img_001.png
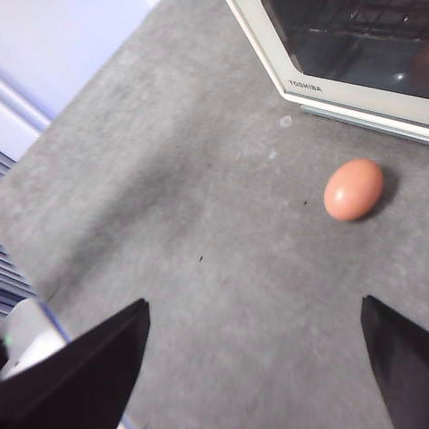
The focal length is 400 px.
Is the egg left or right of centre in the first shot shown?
right
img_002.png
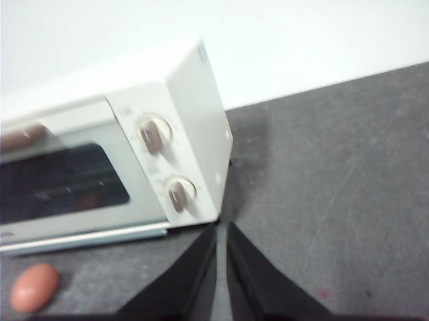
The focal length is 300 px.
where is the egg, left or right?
left
